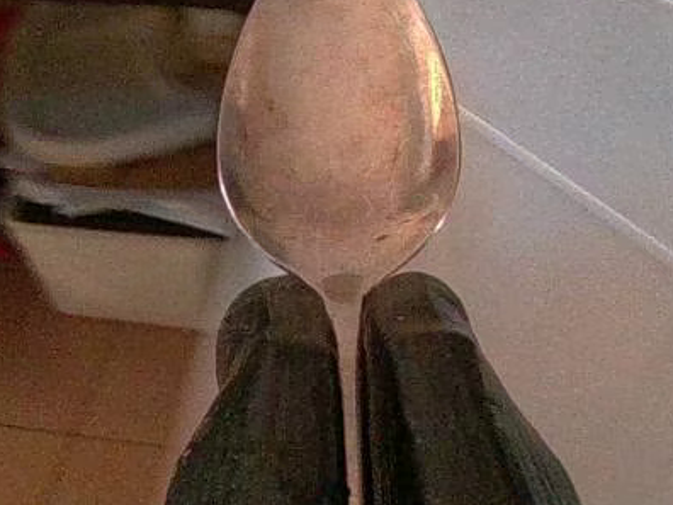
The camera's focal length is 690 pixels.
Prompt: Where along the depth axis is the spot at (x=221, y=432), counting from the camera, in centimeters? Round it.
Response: Somewhere near 7 cm.

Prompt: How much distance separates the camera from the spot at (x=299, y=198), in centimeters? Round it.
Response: It's 12 cm away.

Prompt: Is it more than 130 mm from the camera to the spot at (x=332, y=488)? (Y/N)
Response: N

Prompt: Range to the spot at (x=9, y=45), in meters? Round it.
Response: Around 0.85 m.

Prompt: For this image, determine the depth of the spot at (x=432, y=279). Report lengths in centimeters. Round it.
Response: It's roughly 9 cm from the lens.

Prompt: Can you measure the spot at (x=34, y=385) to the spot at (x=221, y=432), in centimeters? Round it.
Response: approx 93 cm

